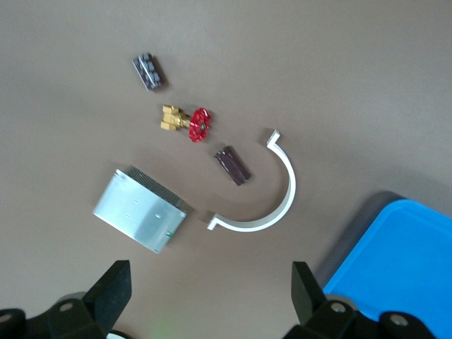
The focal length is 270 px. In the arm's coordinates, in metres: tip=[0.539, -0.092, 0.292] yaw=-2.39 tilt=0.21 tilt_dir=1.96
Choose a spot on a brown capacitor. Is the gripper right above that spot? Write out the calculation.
Brown capacitor: pixel (232, 165)
Spot straight below the gripper: (234, 163)
Error right in the image ≈ -0.003 m
Error up in the image ≈ -0.004 m
Image right, in the arm's axes = (cos(yaw), sin(yaw)) = (cos(-2.39), sin(-2.39)) = (-0.731, -0.683)
Image up, in the arm's axes = (-sin(yaw), cos(yaw)) = (0.683, -0.731)
Move = error right * image right + error up * image up = -0.003 * (-0.731, -0.683) + (-0.004) * (0.683, -0.731) = (-0.001, 0.005) m
New position = tip + move = (0.539, -0.092) + (-0.001, 0.005) = (0.538, -0.087) m
Distance to move = sqrt((-0.001)^2 + 0.005^2) = 0.005 m
Lined up (within 0.02 m)? 0.005 < 0.02, so yes
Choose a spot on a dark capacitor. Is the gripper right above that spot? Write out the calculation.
Dark capacitor: pixel (150, 72)
Spot straight below the gripper: (234, 163)
Error right in the image ≈ -0.120 m
Error up in the image ≈ 0.137 m
Image right, in the arm's axes = (cos(yaw), sin(yaw)) = (cos(-2.39), sin(-2.39)) = (-0.731, -0.683)
Image up, in the arm's axes = (-sin(yaw), cos(yaw)) = (0.683, -0.731)
Move = error right * image right + error up * image up = -0.120 * (-0.731, -0.683) + 0.137 * (0.683, -0.731) = (0.181, -0.018) m
New position = tip + move = (0.539, -0.092) + (0.181, -0.018) = (0.720, -0.110) m
Distance to move = sqrt(0.181^2 + (-0.018)^2) = 0.182 m
Lined up (within 0.02 m)? 0.182 >= 0.02, so no
